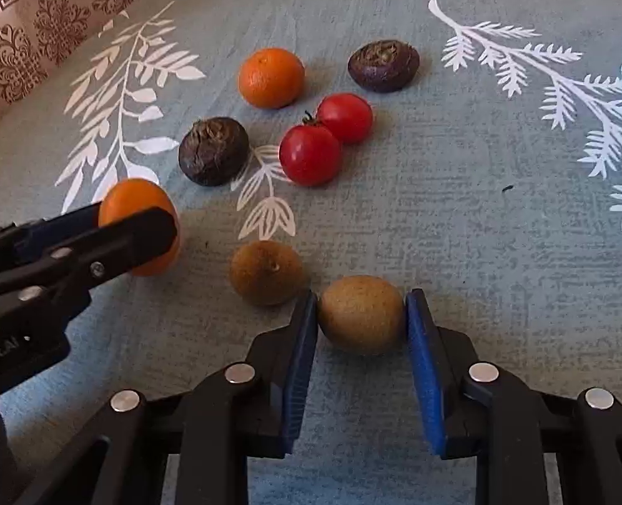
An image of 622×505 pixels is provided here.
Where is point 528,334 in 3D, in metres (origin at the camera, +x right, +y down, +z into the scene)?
(0.074, 0.031, 0.116)

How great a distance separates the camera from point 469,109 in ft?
0.591

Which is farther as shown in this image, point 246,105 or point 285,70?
point 246,105

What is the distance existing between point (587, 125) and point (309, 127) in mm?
145

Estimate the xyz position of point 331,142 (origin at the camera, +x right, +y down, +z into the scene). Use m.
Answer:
(0.009, -0.049, 0.168)

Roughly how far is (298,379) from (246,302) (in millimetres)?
69

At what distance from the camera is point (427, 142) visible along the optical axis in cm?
17.6

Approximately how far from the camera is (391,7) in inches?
10.22

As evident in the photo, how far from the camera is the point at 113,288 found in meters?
0.178

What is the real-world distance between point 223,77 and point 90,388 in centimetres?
22.9

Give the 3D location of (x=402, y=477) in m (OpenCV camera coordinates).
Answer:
(0.026, 0.071, 0.102)

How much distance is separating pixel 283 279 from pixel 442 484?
0.294ft

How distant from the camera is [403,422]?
0.112 m

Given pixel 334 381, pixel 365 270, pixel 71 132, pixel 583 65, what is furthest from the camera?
pixel 71 132

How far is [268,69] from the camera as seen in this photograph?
203 mm

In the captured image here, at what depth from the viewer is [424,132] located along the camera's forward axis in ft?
0.591

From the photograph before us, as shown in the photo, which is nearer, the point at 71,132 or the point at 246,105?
the point at 246,105

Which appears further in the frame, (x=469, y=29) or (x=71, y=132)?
(x=71, y=132)

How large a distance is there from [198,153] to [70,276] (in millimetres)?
106

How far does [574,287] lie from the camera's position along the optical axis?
11.8 centimetres

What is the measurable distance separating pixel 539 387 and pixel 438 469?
0.043m

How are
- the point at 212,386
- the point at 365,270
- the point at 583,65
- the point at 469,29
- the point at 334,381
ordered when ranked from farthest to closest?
the point at 469,29, the point at 583,65, the point at 365,270, the point at 334,381, the point at 212,386

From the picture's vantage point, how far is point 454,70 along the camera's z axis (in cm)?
20.0
